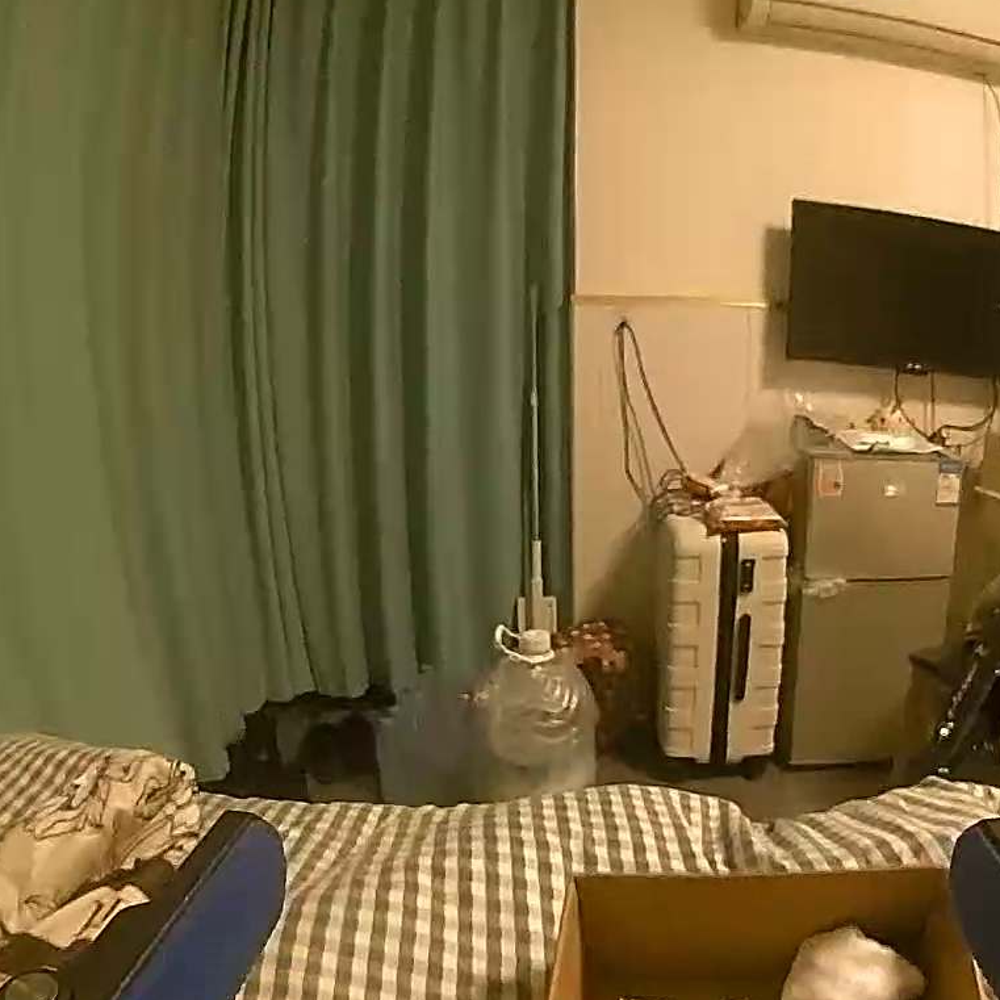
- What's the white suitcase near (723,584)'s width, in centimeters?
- 29.8 cm
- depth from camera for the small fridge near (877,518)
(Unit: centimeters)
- 185.6 cm
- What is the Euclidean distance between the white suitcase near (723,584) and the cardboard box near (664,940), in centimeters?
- 139.5 cm
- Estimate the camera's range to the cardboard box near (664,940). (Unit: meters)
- 0.455 m
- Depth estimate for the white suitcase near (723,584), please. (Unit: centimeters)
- 181.5 cm
